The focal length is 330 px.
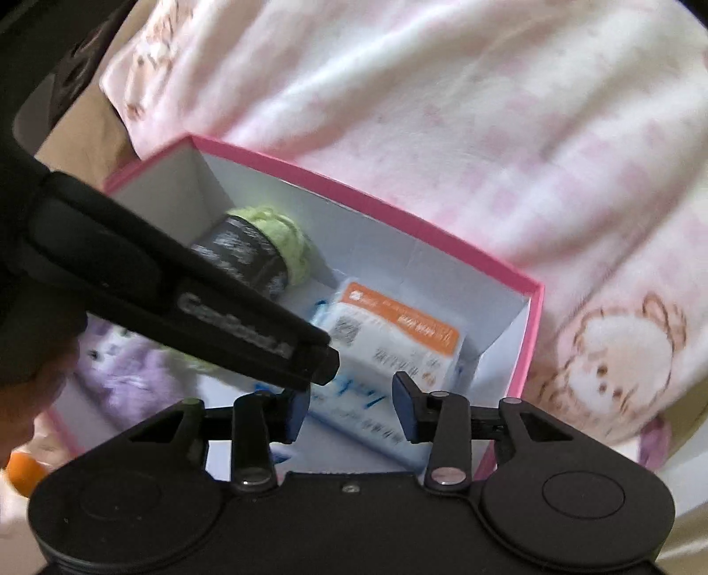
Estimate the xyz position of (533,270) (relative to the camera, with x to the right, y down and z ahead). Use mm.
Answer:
(113, -26, 180)

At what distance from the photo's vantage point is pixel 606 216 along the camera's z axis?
0.139m

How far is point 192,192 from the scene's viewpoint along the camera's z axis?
0.772ft

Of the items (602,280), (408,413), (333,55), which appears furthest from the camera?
(333,55)

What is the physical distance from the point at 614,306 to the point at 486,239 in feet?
0.310

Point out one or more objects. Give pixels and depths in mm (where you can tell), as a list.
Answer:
- yarn [275,234]: 222 mm
- pink checked blanket [487,110]: 161 mm
- purple plush toy [128,376]

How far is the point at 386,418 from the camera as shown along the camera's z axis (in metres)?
0.194

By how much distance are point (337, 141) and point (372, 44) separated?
0.085m

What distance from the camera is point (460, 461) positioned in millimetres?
62

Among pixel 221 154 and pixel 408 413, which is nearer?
pixel 408 413

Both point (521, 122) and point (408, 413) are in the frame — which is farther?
point (521, 122)

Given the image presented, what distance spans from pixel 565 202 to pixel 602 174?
0.100ft

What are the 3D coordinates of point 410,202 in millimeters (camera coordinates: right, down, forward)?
(43, -79, 225)

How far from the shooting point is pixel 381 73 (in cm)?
18.9

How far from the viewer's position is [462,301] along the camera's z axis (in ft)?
0.685

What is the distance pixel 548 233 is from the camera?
0.555 ft

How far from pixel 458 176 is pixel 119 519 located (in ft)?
0.756

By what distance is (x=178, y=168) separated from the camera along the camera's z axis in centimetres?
21.5
